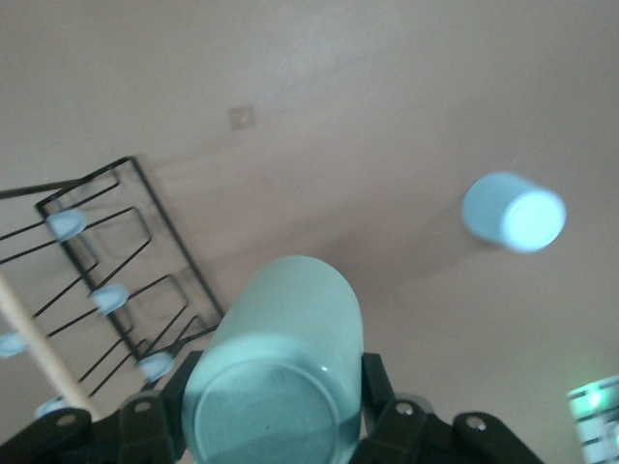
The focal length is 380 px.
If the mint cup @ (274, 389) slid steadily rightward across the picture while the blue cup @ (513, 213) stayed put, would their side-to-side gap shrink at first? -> yes
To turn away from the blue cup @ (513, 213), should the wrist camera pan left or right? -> left
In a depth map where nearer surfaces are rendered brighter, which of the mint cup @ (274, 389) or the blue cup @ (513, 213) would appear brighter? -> the mint cup
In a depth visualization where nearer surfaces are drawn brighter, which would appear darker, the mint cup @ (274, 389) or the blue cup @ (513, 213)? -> the blue cup
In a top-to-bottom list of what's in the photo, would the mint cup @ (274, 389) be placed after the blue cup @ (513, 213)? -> yes
